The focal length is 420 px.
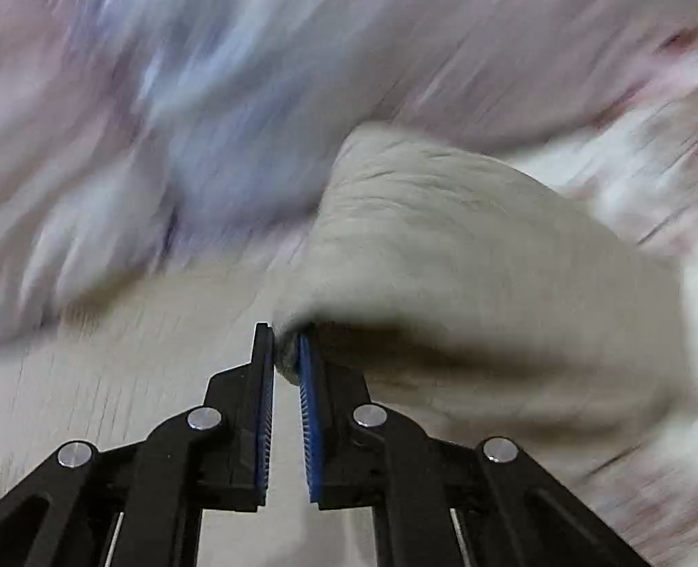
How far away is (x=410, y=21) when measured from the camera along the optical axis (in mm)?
206

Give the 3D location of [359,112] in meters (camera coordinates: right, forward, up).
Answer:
(0.009, 0.250, 0.106)

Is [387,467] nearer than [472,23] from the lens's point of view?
Yes

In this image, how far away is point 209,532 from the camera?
194 mm

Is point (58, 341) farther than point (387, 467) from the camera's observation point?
Yes

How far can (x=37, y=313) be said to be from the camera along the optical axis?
1.125ft

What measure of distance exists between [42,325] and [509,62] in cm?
48.9

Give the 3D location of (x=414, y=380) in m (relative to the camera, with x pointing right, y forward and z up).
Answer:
(0.022, 0.133, -0.031)

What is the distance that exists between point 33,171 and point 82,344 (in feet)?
0.556

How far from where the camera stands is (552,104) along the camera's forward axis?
238 mm

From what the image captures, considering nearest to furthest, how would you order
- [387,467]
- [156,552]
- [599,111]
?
1. [156,552]
2. [387,467]
3. [599,111]

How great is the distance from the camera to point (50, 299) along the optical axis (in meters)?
0.326

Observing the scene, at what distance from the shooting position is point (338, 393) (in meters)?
0.088

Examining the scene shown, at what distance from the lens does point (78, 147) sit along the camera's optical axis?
278 millimetres

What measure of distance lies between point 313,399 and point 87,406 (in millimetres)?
300

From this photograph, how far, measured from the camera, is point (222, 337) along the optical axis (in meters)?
0.285
